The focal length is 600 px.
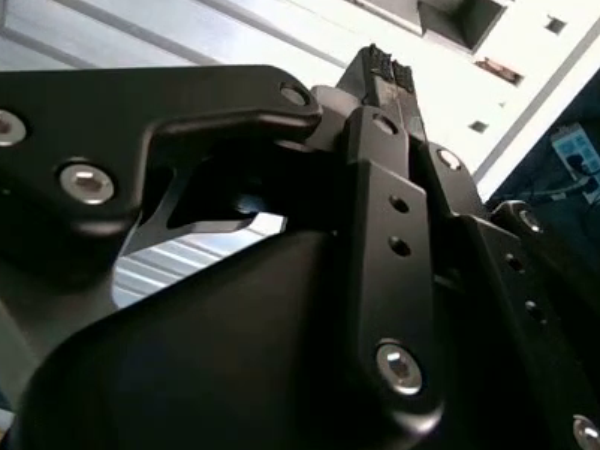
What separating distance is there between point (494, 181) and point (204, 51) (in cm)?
21.8

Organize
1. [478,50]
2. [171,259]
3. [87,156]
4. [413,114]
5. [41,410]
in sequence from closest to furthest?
[41,410]
[87,156]
[413,114]
[478,50]
[171,259]

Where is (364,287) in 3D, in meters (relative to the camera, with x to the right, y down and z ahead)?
(0.009, 0.008, 0.079)

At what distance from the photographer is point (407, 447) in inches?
2.71

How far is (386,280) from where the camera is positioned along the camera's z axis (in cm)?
8.3

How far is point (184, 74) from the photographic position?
0.349ft

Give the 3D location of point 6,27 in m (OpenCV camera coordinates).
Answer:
(-0.183, -0.124, 0.372)

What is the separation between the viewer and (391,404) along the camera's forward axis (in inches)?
2.59

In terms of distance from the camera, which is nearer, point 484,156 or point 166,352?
point 166,352

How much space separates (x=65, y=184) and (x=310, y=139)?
2.21 inches

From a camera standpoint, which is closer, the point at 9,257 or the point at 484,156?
the point at 9,257

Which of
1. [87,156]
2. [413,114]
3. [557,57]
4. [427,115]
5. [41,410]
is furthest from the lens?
[427,115]

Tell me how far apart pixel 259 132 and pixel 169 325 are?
50mm

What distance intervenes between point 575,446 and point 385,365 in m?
0.026

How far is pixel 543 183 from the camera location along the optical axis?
1416 mm

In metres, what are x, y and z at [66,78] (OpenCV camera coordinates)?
(-0.035, -0.022, 0.090)

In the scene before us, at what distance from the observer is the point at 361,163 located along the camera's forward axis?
10.6cm

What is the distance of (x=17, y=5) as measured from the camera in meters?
0.361

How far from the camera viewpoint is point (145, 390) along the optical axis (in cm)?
6.2

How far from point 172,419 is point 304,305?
0.027 meters

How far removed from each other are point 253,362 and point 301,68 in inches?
12.76

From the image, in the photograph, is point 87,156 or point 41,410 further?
point 87,156

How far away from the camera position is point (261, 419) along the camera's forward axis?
6.6 centimetres
